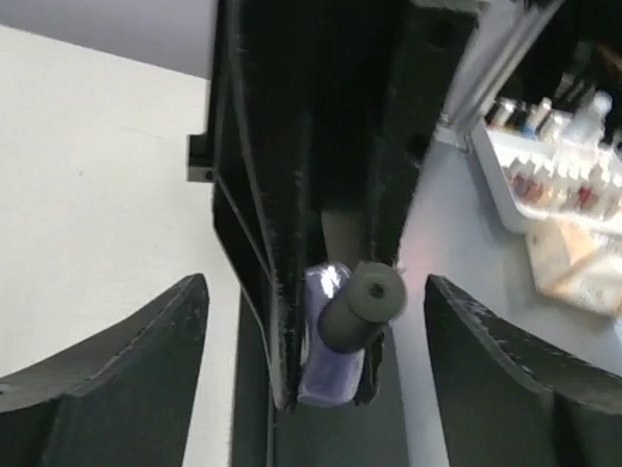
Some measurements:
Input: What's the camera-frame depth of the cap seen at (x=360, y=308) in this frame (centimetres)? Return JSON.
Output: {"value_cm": 13}
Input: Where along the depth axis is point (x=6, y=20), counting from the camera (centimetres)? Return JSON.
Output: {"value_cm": 74}
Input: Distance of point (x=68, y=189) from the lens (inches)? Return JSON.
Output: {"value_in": 23}
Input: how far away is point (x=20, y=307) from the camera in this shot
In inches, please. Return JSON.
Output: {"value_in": 19}
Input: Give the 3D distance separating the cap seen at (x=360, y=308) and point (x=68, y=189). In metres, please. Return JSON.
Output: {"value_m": 0.53}
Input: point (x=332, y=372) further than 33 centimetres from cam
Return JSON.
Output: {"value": false}
